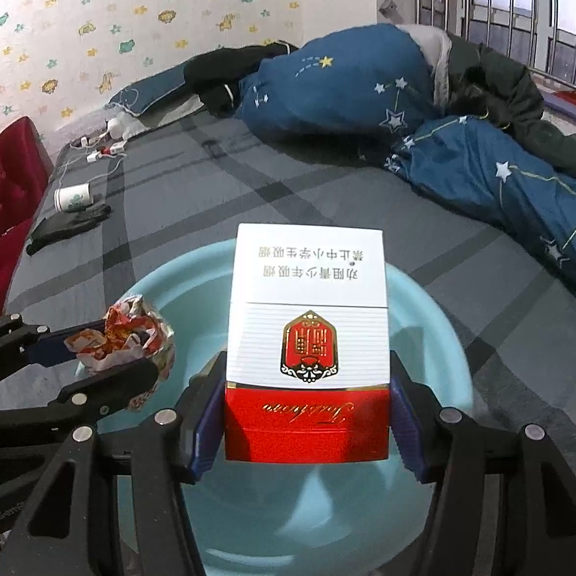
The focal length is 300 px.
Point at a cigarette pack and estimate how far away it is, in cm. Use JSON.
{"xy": [307, 391], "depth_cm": 9.6}
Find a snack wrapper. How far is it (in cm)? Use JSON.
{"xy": [136, 329], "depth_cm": 13.7}
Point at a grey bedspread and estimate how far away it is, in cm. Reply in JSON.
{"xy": [198, 177], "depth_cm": 61.1}
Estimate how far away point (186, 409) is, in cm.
8.0
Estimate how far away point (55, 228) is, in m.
0.456
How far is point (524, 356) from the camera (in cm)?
25.7
